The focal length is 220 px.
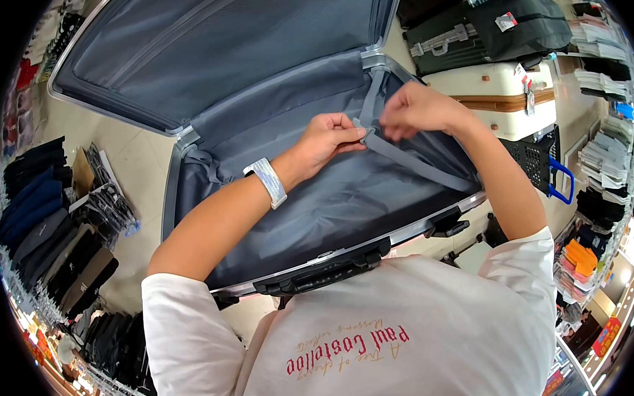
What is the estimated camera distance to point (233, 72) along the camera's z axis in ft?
1.327

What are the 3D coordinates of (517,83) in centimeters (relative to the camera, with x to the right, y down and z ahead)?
(72.4, -42.0, 45.9)

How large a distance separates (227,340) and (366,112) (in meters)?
0.448

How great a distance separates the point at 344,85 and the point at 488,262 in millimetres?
515

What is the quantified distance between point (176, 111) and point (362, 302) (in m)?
0.569

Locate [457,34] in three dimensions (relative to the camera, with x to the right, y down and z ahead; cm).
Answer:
(56.8, -67.5, 57.4)

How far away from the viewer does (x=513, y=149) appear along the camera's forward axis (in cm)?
112.7

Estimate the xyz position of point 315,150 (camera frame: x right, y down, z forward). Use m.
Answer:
(-0.002, -0.065, 0.292)

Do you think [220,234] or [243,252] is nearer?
[220,234]

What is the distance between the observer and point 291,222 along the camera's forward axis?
453 millimetres

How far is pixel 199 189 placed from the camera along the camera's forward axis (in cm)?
52.7

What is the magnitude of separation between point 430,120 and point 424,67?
1.080m

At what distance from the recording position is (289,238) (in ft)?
1.474

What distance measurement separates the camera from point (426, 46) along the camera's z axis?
33.74 inches

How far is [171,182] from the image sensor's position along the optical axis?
0.454 metres

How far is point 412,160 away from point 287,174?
0.641ft

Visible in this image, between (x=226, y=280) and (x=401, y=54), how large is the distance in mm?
1421

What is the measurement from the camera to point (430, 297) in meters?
0.240

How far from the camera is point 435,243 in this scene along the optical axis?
5.313ft
